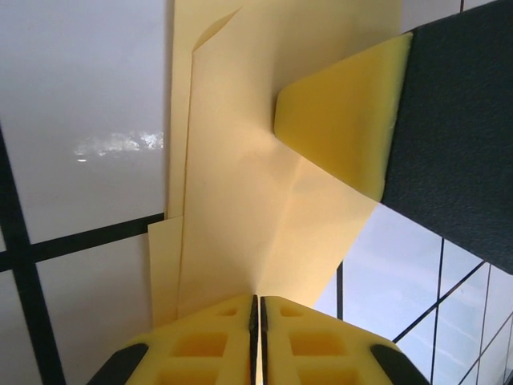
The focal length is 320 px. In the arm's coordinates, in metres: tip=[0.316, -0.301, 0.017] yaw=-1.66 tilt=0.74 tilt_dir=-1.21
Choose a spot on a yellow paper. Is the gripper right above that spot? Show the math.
Yellow paper: pixel (271, 224)
Going straight down, the gripper lands at: (243, 299)
Gap right in the image ≈ 0.011 m
Gap up in the image ≈ 0.023 m
Image right, in the arm's axes = (cos(yaw), sin(yaw)) = (cos(-1.66), sin(-1.66)) = (-0.089, -0.996)
Image up, in the arm's axes = (-sin(yaw), cos(yaw)) = (0.996, -0.089)
Move = gap right × image right + gap up × image up = 0.011 × (-0.089, -0.996) + 0.023 × (0.996, -0.089) = (0.022, -0.013) m
Goal = tip + move = (0.316, -0.301) + (0.022, -0.013) = (0.338, -0.314) m
Distance to move = √(0.022² + (-0.013)²) = 0.026 m
Lined up (within 0.02 m)? 0.026 ≥ 0.02, so no
